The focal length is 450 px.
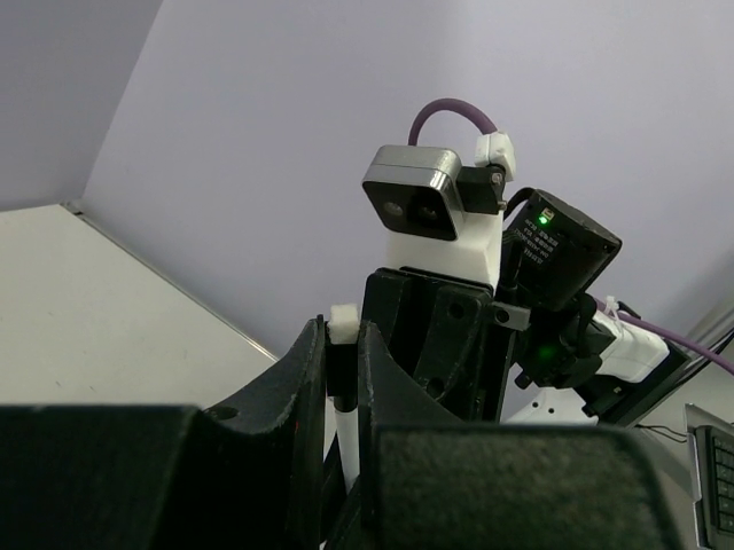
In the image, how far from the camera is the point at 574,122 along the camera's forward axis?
2.172 feet

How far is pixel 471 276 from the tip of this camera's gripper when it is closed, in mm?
88

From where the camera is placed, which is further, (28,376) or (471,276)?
(28,376)

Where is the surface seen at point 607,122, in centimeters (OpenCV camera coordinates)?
(35.5, -22.9, 65.4)

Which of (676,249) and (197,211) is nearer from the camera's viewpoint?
(676,249)

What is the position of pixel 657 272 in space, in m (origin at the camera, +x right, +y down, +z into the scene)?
(0.461, -0.009, 0.701)

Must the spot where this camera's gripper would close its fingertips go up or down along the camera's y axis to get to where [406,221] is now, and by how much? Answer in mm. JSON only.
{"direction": "up", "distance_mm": 45}

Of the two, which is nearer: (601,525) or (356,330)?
(601,525)

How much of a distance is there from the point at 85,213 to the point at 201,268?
0.831 feet

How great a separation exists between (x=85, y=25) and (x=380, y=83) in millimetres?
430

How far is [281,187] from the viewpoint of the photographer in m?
0.77

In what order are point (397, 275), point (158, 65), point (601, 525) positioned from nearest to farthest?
point (601, 525), point (397, 275), point (158, 65)

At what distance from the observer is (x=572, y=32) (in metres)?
0.63

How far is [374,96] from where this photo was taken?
70.4 centimetres

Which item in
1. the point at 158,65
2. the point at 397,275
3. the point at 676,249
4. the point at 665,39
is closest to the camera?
the point at 397,275

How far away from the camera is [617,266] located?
70.9 centimetres

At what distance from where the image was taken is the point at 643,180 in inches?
26.25

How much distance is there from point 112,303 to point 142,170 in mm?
274

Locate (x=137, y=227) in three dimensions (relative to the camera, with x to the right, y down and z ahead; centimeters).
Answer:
(-43.4, -9.6, 84.8)

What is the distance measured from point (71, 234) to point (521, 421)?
0.76 meters

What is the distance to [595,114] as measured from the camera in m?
0.65

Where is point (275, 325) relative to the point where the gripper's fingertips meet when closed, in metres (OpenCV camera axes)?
(-0.164, 0.073, 0.703)

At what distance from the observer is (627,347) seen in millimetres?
422

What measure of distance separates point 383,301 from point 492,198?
0.220ft

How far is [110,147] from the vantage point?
812mm

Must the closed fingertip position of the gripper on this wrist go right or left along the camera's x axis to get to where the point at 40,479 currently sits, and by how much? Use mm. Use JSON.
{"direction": "left", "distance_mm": 18}

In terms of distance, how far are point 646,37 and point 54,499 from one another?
0.80 meters
